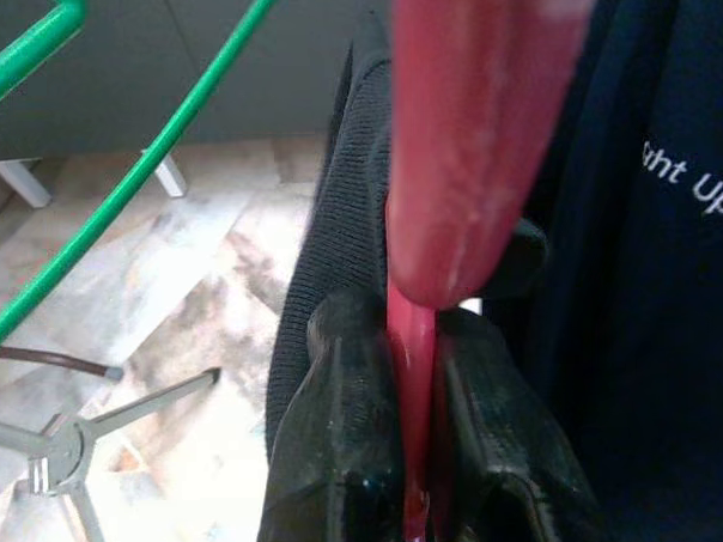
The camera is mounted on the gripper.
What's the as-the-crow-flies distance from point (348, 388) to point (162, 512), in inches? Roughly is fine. 33 in
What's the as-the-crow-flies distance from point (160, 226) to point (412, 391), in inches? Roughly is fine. 47 in
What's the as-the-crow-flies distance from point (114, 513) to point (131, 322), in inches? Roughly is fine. 14 in
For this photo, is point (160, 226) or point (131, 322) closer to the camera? Point (131, 322)
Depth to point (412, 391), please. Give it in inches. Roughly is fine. 3 in
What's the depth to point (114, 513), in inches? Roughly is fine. 30 in
